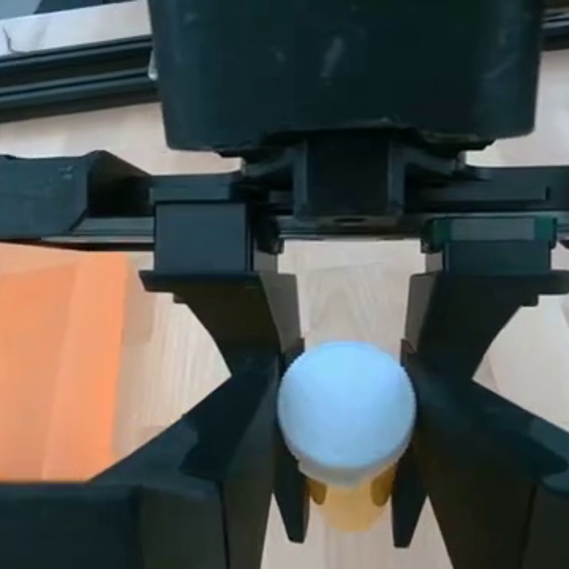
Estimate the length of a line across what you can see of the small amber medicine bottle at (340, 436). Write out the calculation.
True size ≈ 2.3 cm
Opposite edges: (283, 436), (411, 436)
Size in pixels = 411 − 283 = 128 px
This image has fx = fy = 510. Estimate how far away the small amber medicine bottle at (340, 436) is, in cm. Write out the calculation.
Distance = focal length × true size / size in pixels = 510 × 2.3 / 128 = 9.2 cm
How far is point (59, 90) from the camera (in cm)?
41.4
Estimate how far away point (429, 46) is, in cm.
6.5
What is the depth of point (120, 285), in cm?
32.1
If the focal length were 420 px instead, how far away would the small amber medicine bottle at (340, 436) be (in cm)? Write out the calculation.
Distance = focal length × true size / size in pixels = 420 × 2.3 / 128 = 7.5 cm
